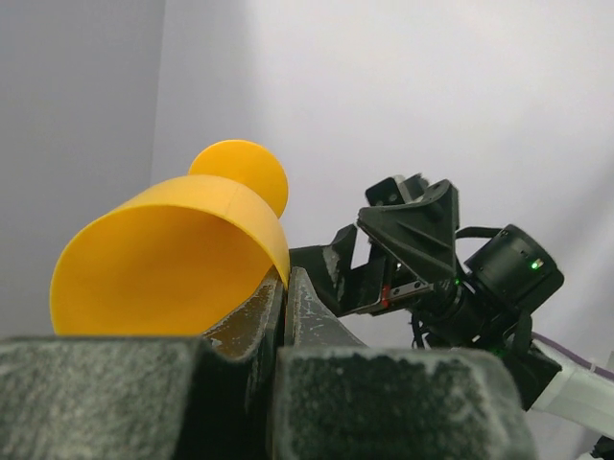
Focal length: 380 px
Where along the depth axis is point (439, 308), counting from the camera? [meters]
0.327 meters.
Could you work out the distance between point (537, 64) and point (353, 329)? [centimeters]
57.6 centimeters.
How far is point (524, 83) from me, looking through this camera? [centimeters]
62.7 centimeters.
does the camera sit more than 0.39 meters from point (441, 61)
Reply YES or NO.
YES.
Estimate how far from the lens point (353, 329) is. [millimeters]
762 millimeters.
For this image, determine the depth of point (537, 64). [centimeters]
61.9 centimeters.
